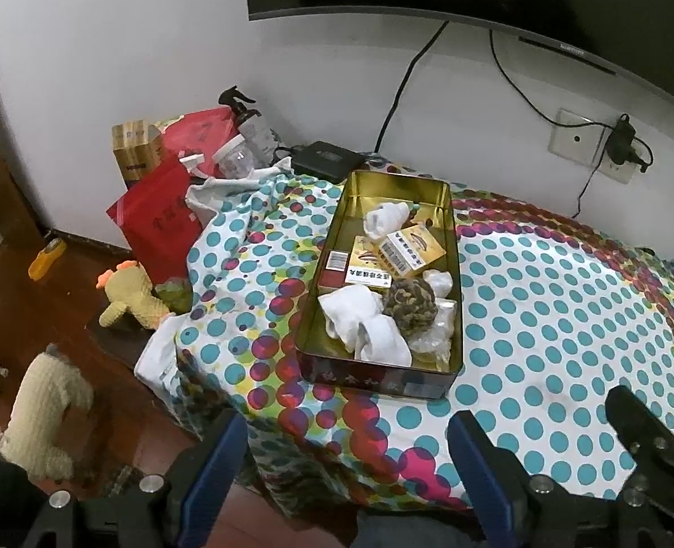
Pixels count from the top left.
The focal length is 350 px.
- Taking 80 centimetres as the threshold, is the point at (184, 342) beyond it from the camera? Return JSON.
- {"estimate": false}
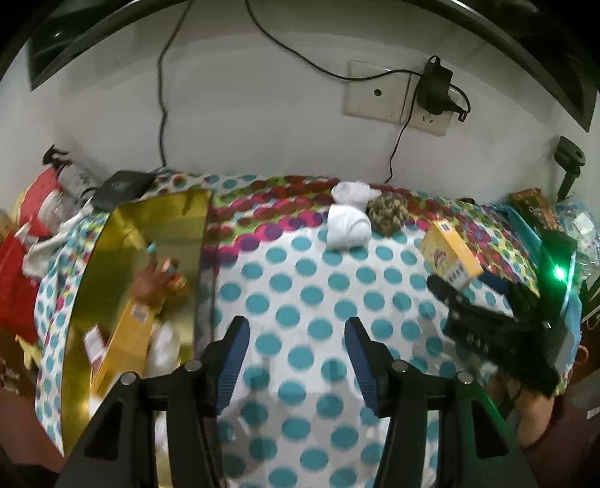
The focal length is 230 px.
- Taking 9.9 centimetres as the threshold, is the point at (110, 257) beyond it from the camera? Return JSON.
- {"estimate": true}
